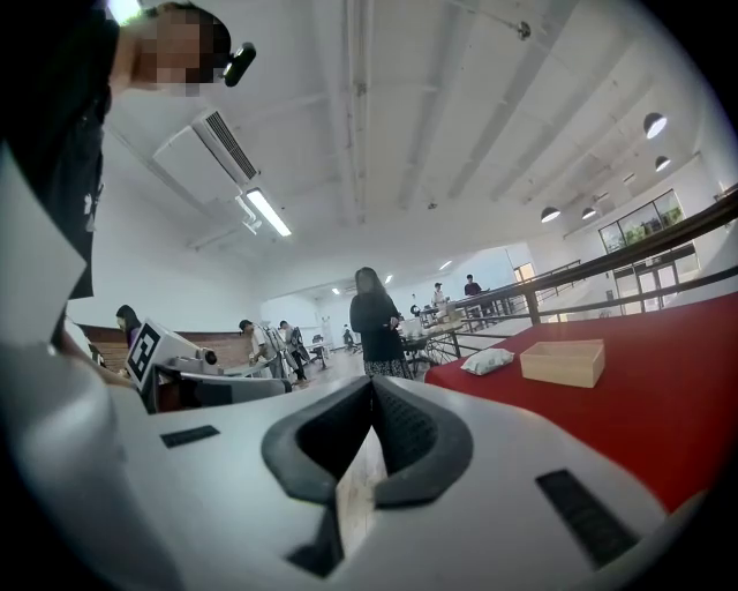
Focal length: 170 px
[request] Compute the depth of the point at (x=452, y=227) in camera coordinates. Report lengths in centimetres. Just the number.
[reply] 440
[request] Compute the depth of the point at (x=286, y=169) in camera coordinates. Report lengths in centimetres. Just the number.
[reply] 226
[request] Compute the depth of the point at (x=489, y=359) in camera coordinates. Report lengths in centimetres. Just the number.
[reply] 57
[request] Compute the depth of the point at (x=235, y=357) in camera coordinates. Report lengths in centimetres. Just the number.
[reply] 276
